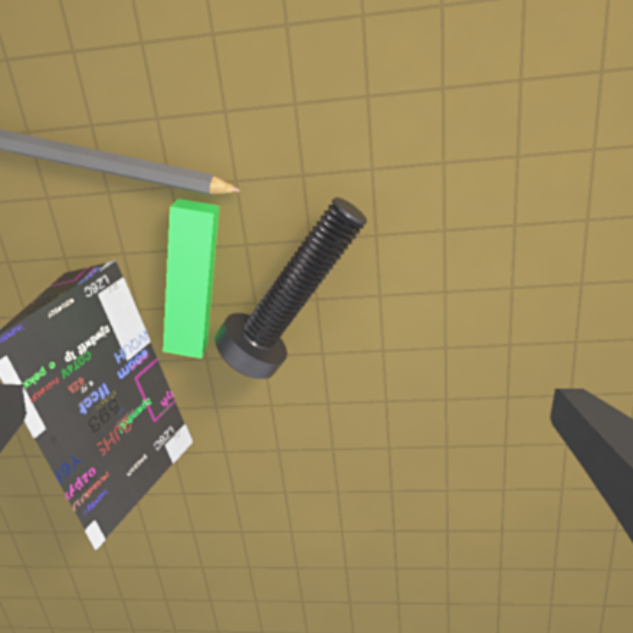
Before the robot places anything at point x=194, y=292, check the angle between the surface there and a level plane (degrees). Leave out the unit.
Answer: 0
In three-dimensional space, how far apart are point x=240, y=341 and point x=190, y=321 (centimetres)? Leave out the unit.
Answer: 2.8
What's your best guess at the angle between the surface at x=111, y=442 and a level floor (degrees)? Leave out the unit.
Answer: 68
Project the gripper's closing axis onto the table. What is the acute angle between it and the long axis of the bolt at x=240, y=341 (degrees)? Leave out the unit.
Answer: 58
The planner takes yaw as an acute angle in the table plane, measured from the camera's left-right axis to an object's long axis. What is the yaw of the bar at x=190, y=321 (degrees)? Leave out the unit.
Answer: 81
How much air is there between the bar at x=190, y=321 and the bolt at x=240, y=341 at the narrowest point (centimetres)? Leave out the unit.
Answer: 0.6
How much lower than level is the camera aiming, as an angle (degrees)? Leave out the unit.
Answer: 63
